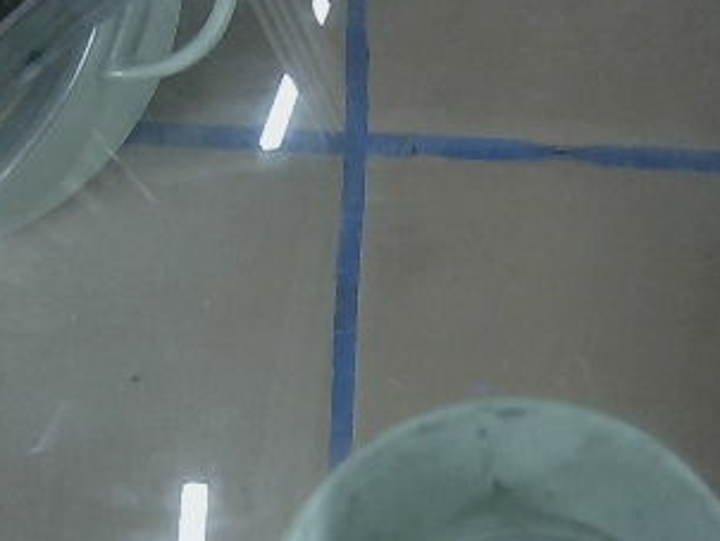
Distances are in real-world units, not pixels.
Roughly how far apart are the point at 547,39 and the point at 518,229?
0.084 m

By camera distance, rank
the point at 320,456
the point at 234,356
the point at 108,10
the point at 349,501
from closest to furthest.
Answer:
the point at 349,501 → the point at 108,10 → the point at 320,456 → the point at 234,356

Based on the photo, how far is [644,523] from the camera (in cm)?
15.1

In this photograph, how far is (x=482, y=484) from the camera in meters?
0.148

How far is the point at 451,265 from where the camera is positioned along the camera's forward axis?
0.492m

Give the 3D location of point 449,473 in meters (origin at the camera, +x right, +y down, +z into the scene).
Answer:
(0.012, 0.027, 0.148)

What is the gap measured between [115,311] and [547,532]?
326mm

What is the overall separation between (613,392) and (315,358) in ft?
0.480

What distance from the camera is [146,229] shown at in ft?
1.416

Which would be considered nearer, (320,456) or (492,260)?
(320,456)

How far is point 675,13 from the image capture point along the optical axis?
0.413m

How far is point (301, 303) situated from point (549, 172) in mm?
127

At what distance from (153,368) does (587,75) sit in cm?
22.1

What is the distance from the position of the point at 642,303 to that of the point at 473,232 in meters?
0.084

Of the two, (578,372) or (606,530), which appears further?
(578,372)

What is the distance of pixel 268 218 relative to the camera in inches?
17.74

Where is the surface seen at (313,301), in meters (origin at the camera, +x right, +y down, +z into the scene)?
(-0.019, 0.013, 0.468)

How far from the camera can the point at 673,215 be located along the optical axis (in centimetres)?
48.7

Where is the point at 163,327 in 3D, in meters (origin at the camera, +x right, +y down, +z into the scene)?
(-0.079, 0.023, 0.449)

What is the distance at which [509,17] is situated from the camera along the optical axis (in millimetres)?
462

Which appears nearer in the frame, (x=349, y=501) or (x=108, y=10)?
(x=349, y=501)

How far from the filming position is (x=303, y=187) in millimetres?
473

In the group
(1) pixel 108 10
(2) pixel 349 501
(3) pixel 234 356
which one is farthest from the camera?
(3) pixel 234 356
